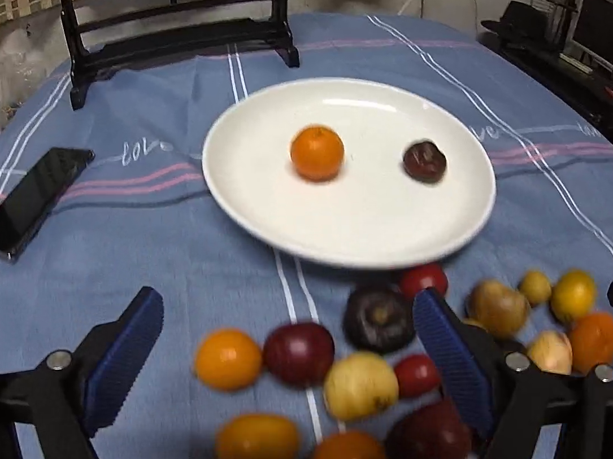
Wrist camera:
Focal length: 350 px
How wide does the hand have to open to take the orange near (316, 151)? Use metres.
Approximately 0.045 m.
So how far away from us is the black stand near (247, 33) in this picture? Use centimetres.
About 52.1 cm from the camera.
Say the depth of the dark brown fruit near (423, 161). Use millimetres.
The dark brown fruit near (423, 161) sits about 289 mm away.
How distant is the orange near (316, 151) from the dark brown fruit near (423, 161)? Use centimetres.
Close to 9.7 cm.
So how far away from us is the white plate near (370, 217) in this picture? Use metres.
0.269 m, roughly.
